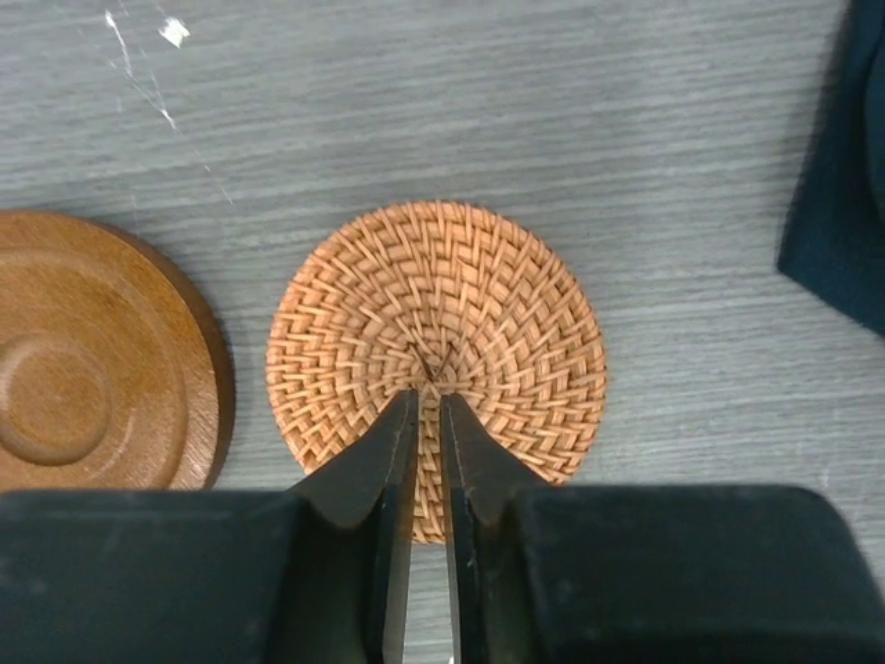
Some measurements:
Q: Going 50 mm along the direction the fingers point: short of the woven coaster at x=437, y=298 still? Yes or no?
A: no
